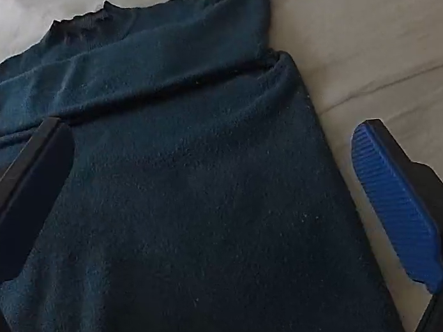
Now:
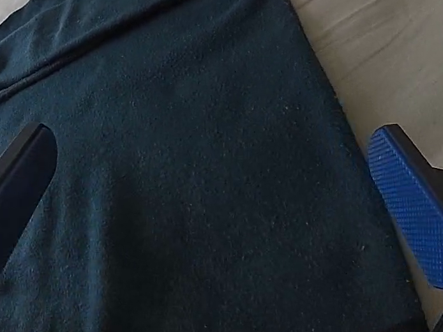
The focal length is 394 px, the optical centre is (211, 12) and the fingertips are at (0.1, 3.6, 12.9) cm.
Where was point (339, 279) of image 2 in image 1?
out of view
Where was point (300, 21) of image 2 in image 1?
[322, 128]
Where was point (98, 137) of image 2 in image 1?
[97, 214]
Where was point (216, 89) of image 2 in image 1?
[231, 186]
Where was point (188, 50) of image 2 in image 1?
[203, 141]
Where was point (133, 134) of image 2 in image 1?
[137, 218]
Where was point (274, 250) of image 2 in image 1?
out of view
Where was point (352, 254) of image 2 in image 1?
out of view
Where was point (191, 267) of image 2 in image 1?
out of view
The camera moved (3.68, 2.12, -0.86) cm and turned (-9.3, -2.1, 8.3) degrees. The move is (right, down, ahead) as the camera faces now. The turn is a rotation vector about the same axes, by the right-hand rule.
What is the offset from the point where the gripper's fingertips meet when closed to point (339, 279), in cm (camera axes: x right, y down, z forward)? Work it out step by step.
Same point in image 1: out of view, so can't triangulate
Estimated depth ≈ 16.1 cm
Right of the camera ≈ 6.6 cm
Down from the camera ≈ 13.8 cm
Offset = (right, down, depth) - fingertips = (6.6, 13.8, 16.1) - (0.1, 3.6, 12.9) = (6.5, 10.2, 3.2) cm
Would closing now pinch that exact spot? no
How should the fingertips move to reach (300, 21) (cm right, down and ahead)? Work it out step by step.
Same point in image 1: (322, 128)
Lens distortion: too large to triangulate
Estimated depth ≈ 31.1 cm
Right of the camera = (x - centre x) × depth / focal length = (300 - 211) × 31.1 / 394 = 7.0 cm
Down from the camera = (y - centre y) × depth / focal length = (21 - 12) × 31.1 / 394 = 0.7 cm
Offset = (right, down, depth) - fingertips = (7.0, 0.7, 31.1) - (0.1, 3.6, 12.9) = (6.9, -2.9, 18.2) cm
Would closing now pinch that exact spot? no
